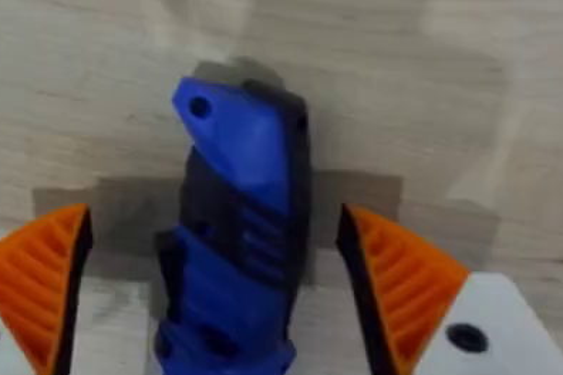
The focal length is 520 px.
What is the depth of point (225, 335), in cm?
19.3
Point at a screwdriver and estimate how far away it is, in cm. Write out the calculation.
Position in the image: (233, 259)
Edges: (159, 263), (301, 278)
Size in pixels = sqrt((301 - 159)^2 + (278 - 263)^2) = 143 px
Real size: about 5.3 cm
Distance from the camera = focal length * real size / size in pixels = 520 * 5.3 / 143 = 19.3 cm
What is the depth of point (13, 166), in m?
0.213
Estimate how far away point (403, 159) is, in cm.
20.8
